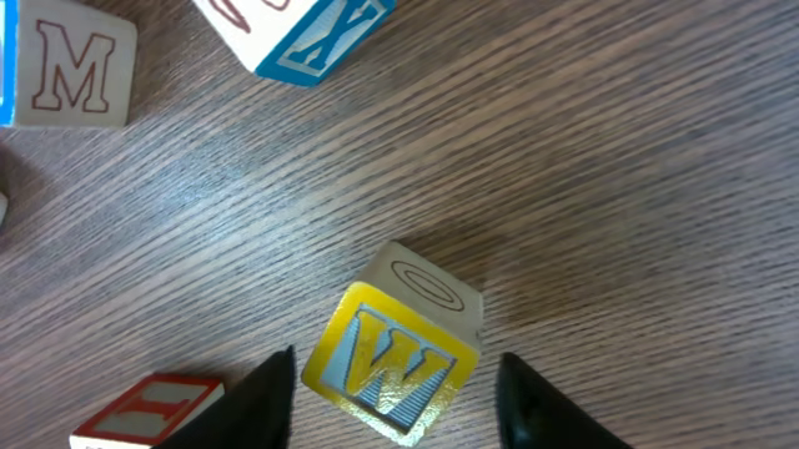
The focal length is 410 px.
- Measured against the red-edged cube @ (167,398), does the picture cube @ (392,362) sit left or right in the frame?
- Right.
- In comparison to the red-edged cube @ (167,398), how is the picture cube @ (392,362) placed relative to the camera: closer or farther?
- Closer.
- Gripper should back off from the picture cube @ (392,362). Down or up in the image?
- Down.
